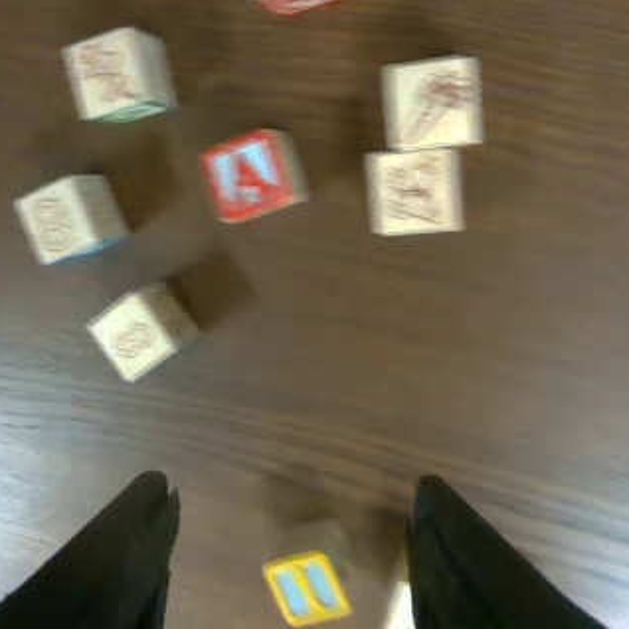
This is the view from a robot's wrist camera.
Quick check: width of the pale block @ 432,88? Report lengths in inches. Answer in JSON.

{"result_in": 1.3}

